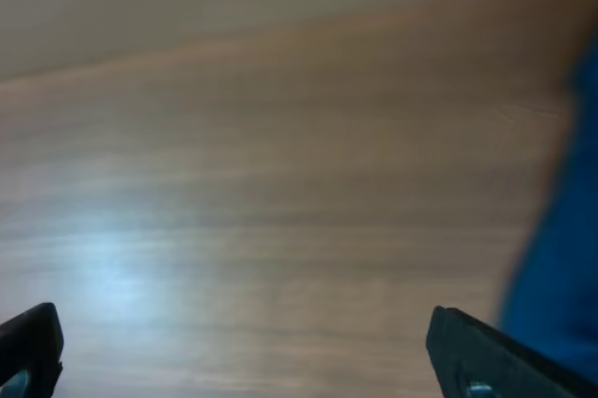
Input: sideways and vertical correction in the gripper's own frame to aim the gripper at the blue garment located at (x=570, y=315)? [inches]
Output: 9.2 right, then 5.4 down
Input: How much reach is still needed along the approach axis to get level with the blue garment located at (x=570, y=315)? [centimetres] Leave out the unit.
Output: 14.7
